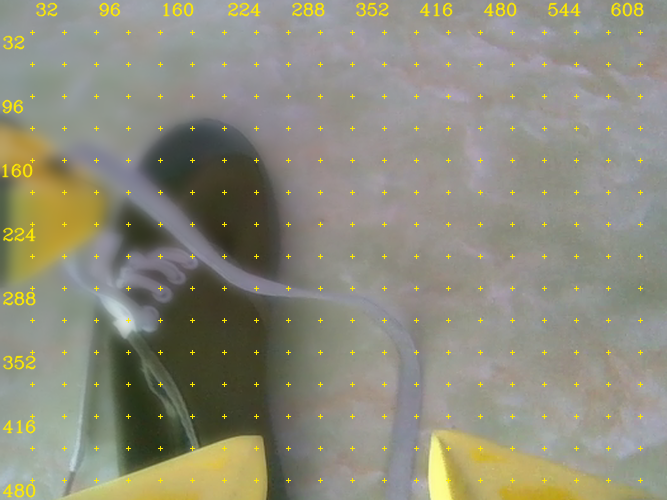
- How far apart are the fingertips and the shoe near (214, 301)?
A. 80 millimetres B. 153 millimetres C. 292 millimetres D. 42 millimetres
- B
